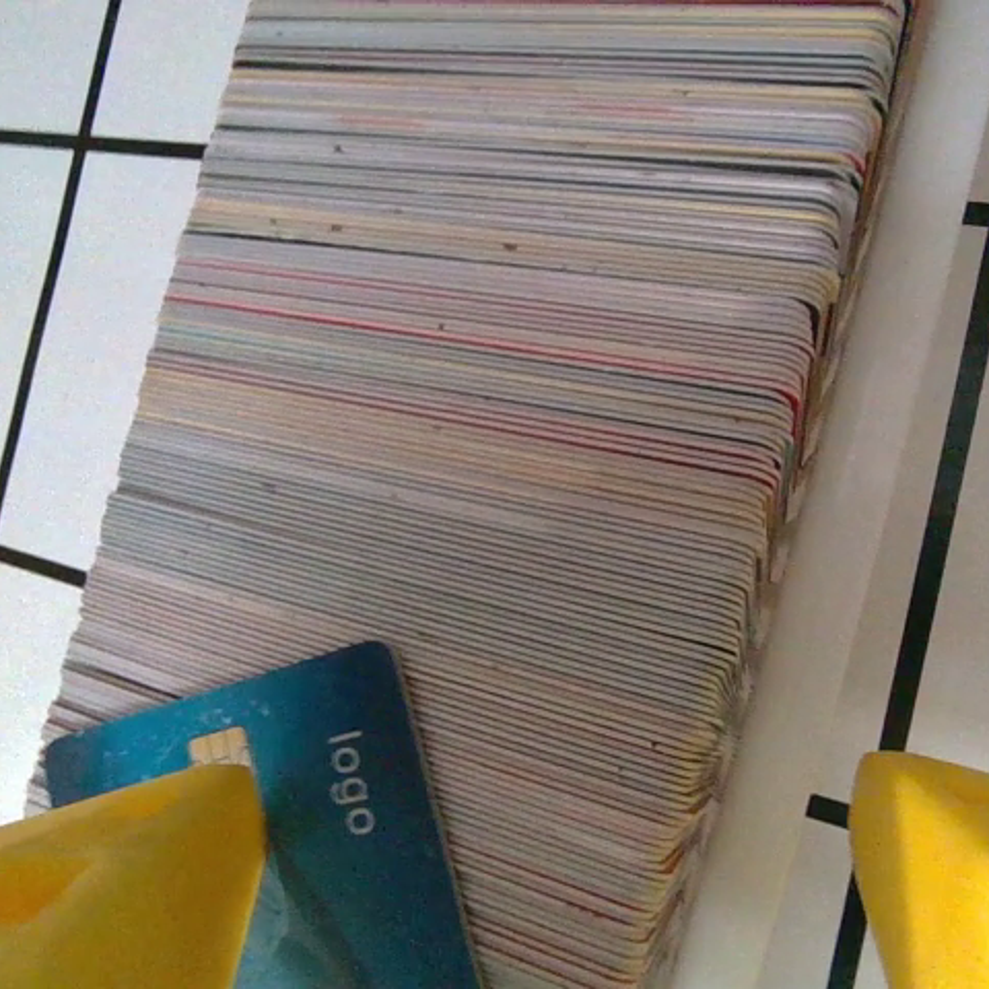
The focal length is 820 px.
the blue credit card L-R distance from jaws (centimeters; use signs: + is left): 2.2
